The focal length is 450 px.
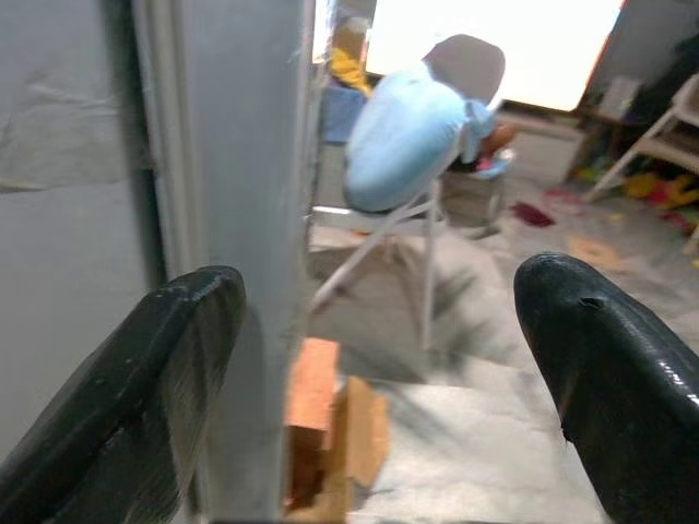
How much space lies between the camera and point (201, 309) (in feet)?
0.253

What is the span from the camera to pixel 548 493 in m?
0.935

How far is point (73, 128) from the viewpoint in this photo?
101mm

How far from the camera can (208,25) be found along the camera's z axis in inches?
3.64

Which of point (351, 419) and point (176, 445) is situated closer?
point (176, 445)

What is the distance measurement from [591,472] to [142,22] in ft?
0.400

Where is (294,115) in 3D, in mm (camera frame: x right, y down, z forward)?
(-13, -34, 105)

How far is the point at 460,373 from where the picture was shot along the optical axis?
1.139m

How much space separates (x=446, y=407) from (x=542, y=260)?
1037 millimetres

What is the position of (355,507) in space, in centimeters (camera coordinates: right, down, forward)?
(1.1, 49.7, 87.9)

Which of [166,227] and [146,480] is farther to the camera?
[166,227]

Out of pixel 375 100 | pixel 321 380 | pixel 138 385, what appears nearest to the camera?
pixel 138 385

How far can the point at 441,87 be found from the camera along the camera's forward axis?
917mm

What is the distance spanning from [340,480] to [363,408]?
156mm

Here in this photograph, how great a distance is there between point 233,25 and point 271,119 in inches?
0.81

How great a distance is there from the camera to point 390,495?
900 millimetres

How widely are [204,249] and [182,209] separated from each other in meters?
0.012

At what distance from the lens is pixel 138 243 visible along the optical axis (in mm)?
115

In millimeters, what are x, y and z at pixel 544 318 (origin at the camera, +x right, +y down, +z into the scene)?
(39, 12, 87)

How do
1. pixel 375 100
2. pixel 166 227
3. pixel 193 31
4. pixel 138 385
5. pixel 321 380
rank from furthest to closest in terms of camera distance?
1. pixel 375 100
2. pixel 321 380
3. pixel 166 227
4. pixel 193 31
5. pixel 138 385

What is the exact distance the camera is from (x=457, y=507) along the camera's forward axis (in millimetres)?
896

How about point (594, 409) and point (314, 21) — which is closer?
point (594, 409)

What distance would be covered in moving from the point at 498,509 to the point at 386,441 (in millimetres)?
263
